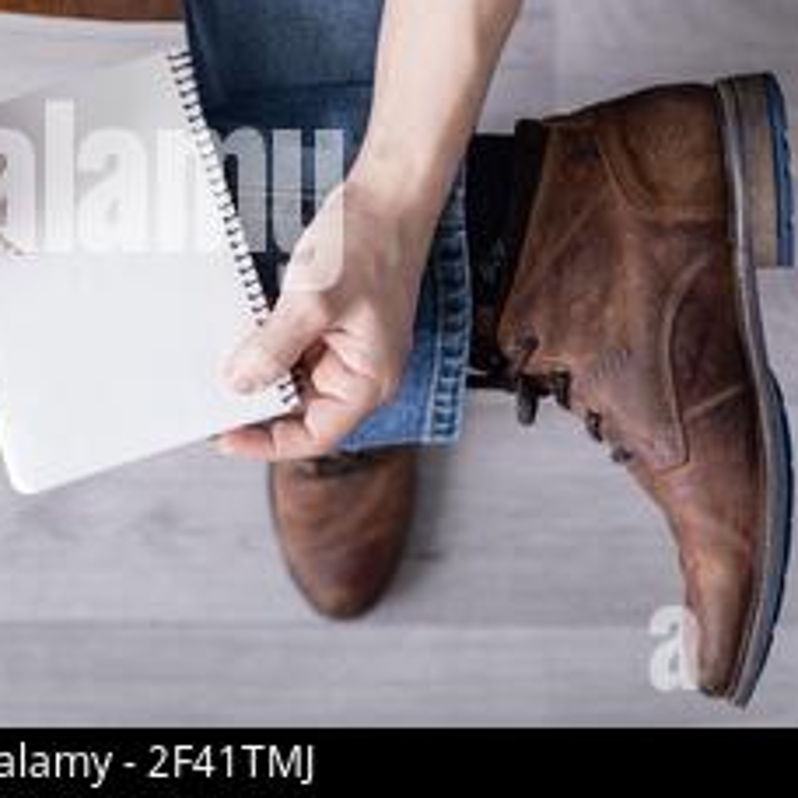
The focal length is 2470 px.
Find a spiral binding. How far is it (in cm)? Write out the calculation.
Position in the image: (225, 201)
Edges: (173, 50), (292, 407)
Size in the image = sqrt((292 - 173)^2 + (407 - 50)^2) = 376 px
Physical size ≈ 17.4 cm
Distance = focal length * physical size / size in the image = 2470 * 17.4 / 376 = 114.3 cm
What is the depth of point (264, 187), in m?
1.161
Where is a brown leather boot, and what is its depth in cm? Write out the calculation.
Position in the image: (670, 330)
Edges: (628, 99), (733, 701)
Size in the image = sqrt((733 - 628)^2 + (701 - 99)^2) = 611 px
Physical size ≈ 30.7 cm
Distance = focal length * physical size / size in the image = 2470 * 30.7 / 611 = 124.1 cm
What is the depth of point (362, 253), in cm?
111.6
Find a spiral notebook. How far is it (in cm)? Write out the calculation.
Position in the image: (110, 278)
Edges: (103, 470), (117, 68)
Size in the image = sqrt((117 - 103)^2 + (470 - 68)^2) = 402 px
Physical size ≈ 18.6 cm
Distance = focal length * physical size / size in the image = 2470 * 18.6 / 402 = 114.3 cm
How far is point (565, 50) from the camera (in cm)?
149.3
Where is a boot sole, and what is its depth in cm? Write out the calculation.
Position in the image: (761, 250)
Edges: (754, 75), (754, 691)
Size in the image = 691 - 75 = 616 px
Physical size ≈ 30.9 cm
Distance = focal length * physical size / size in the image = 2470 * 30.9 / 616 = 123.9 cm
